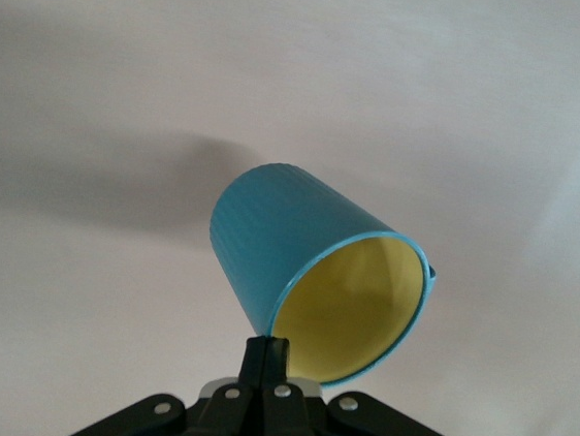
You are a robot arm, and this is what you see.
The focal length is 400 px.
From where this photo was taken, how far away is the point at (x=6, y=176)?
28.4 centimetres.

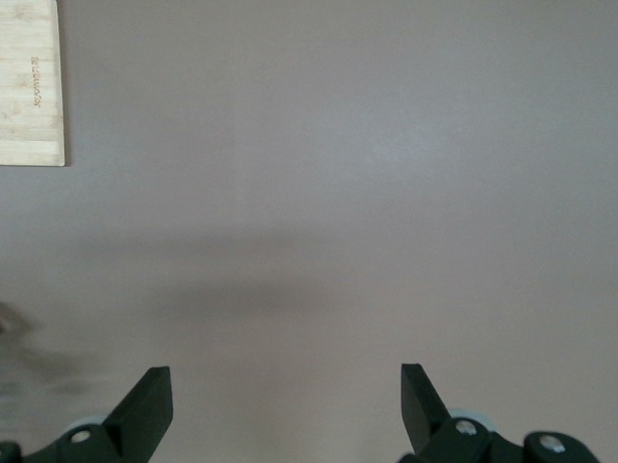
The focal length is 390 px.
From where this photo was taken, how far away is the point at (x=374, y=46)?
55.4 centimetres.

